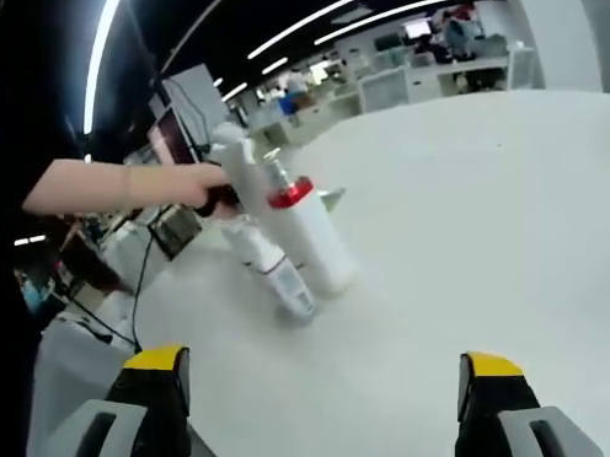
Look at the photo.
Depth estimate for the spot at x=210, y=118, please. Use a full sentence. The depth of the spot at x=210, y=118 is 414.5 cm.
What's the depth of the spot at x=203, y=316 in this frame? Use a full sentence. From where the picture was taken, the spot at x=203, y=316 is about 35.5 cm away.
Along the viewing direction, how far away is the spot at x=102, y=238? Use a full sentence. The photo places the spot at x=102, y=238 at a depth of 118.4 cm.
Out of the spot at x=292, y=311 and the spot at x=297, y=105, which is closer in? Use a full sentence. In this photo, of the spot at x=292, y=311 and the spot at x=297, y=105, the one closer to the camera is the spot at x=292, y=311.
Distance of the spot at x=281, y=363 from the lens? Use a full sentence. In camera coordinates, the spot at x=281, y=363 has a depth of 23.2 cm.
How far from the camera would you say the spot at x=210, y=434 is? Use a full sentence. The camera sees the spot at x=210, y=434 at a depth of 18.1 cm.
